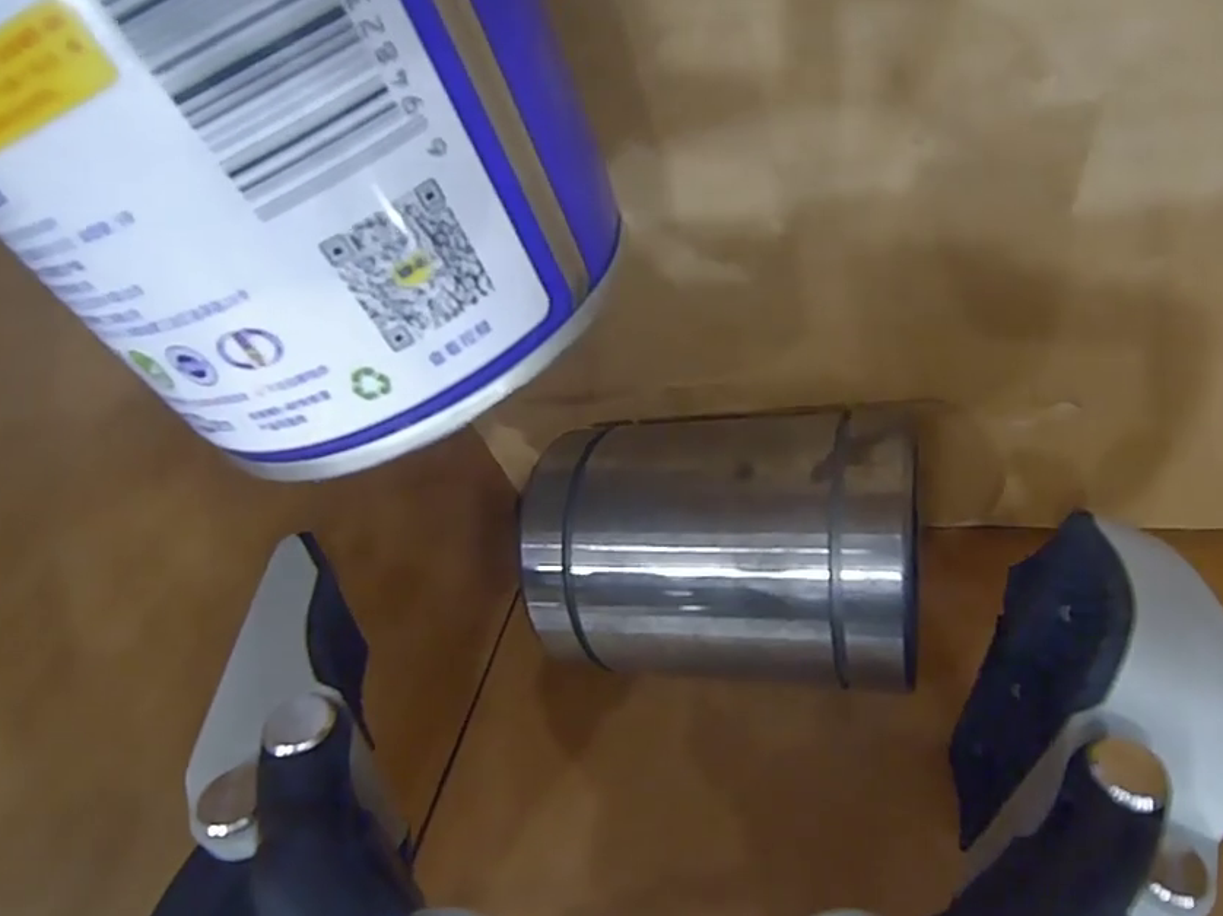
Operator: What distance is there between the spray can at pixel (193, 85) and the shiny metal cylinder at pixel (717, 584), in inches? Digits only.
Robot: 3.8
Operator: I'm curious how wide the shiny metal cylinder is. Report lengths in inches. Digits only.
Robot: 2.0
Operator: I need the length of the shiny metal cylinder. Report lengths in inches. Digits only.
Robot: 2.9
Operator: Which object lies further away from the lens, the shiny metal cylinder or the spray can?
Robot: shiny metal cylinder
